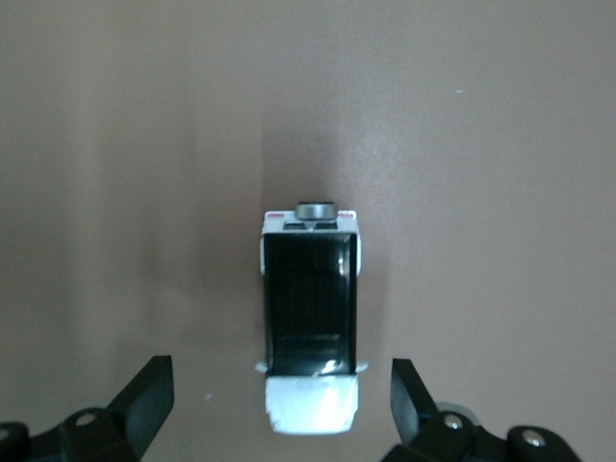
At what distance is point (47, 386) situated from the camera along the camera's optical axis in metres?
0.23

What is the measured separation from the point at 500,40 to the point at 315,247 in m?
0.16

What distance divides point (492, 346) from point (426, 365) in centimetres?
4.2

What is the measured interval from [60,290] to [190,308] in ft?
0.25

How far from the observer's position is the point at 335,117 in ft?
0.69

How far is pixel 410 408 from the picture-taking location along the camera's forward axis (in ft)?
0.39

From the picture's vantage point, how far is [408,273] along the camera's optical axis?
22.2cm

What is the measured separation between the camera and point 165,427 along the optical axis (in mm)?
231

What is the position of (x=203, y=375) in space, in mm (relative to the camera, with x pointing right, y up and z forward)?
(-65, -88, 227)

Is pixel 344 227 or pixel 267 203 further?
pixel 267 203

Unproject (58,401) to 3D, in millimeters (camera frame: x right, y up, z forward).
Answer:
(-156, -105, 228)

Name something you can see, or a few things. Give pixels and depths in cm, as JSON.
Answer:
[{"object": "jeep", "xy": [311, 326], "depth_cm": 17.6}]

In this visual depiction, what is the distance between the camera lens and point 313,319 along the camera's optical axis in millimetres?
175

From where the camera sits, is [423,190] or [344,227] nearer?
[344,227]

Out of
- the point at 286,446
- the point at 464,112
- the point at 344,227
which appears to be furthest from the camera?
the point at 286,446

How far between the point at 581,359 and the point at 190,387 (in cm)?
24.5

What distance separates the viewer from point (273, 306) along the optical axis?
17.4cm

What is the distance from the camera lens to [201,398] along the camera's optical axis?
229 millimetres
